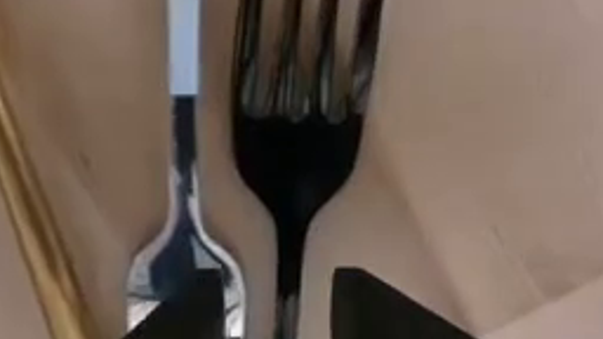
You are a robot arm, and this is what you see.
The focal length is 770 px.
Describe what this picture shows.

A dark, shiny fork lies beside a metal utensil with a white handle on a pale brown surface, with a gold-coloured rod-like object at the left and dark gripper tips at the bottom.

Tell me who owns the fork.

I can't tell who owns the fork from the photo.

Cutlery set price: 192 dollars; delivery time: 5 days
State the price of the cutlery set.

192 dollars

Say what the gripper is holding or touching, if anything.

Nothing clearly in its grip

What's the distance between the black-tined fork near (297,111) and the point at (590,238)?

Looks like 5.4cm.

